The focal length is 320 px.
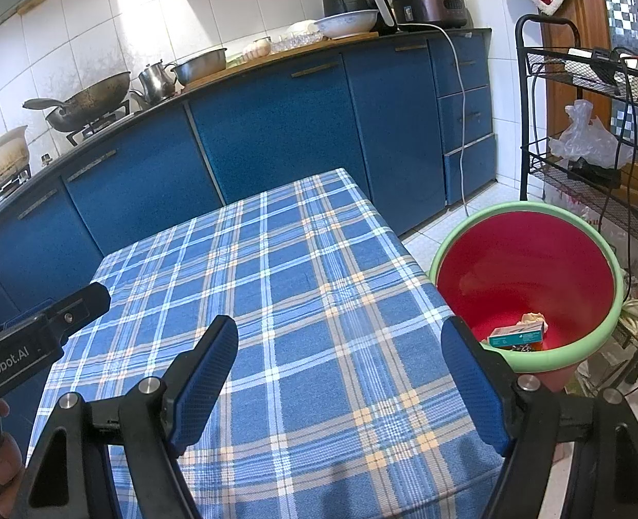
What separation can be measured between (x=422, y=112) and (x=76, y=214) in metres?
1.147

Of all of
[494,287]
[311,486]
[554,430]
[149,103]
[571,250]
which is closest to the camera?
[554,430]

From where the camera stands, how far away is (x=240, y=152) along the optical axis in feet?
2.591

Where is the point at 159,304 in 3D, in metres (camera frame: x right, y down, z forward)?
(-0.226, 0.067, 0.405)

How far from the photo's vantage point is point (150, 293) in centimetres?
43.5

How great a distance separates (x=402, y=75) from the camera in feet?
2.952

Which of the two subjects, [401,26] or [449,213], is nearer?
[401,26]

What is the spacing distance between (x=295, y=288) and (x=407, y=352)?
0.153 m

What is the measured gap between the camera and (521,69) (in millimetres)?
420

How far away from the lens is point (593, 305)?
29.5 centimetres

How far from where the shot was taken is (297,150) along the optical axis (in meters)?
0.863

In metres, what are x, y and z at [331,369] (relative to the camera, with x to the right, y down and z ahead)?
(0.009, 0.094, 0.259)

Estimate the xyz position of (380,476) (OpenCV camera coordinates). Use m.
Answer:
(0.038, 0.149, 0.176)

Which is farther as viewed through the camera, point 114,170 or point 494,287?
point 114,170

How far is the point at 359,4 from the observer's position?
0.869 m

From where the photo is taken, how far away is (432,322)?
10.36 inches

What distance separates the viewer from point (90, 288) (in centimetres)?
14.7

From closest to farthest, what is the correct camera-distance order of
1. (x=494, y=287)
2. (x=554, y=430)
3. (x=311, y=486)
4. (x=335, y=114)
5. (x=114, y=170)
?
(x=554, y=430) → (x=311, y=486) → (x=494, y=287) → (x=114, y=170) → (x=335, y=114)

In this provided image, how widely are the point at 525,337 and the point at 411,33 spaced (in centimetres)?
95.8

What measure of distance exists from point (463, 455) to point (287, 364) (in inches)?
6.67

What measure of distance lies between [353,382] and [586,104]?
59.0 cm

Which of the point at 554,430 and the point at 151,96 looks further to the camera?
the point at 151,96

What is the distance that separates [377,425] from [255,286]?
22.8 centimetres
